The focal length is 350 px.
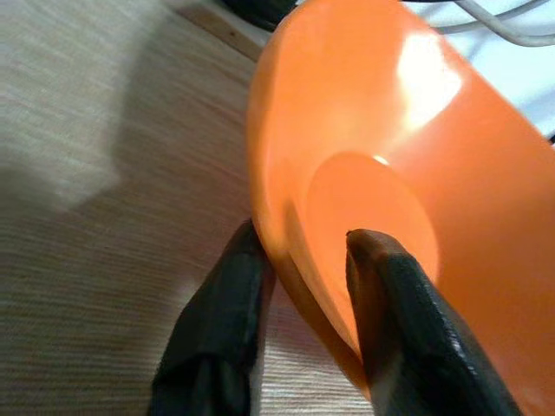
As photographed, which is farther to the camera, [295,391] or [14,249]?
[295,391]

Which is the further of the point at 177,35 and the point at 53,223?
the point at 177,35

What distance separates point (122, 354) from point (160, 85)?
0.338ft

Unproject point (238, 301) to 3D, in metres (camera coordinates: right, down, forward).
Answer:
(-0.008, 0.017, 0.063)

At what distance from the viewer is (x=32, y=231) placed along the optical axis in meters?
0.088

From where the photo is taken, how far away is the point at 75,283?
88 mm

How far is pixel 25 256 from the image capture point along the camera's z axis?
0.276 feet

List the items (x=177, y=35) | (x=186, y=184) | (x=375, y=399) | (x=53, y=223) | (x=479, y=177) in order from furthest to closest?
(x=479, y=177), (x=177, y=35), (x=186, y=184), (x=53, y=223), (x=375, y=399)

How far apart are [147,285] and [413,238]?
14.7 cm

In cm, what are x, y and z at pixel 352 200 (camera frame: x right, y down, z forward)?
(3.5, -0.4, 17.3)

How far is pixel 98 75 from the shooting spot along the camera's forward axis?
0.407 ft

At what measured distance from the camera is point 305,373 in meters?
0.109

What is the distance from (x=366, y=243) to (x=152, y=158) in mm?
80

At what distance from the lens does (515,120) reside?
0.203 m

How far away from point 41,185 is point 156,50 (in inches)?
3.30

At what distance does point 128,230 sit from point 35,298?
0.095 feet

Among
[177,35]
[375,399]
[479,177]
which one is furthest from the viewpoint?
[479,177]

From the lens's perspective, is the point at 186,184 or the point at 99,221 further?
the point at 186,184

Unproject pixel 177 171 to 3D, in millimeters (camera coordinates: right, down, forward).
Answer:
(-37, -14, 126)

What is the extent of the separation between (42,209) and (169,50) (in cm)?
9.6

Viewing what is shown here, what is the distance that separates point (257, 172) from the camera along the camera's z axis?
0.278 feet

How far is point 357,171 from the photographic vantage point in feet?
0.604

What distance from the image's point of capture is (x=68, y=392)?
7.8cm
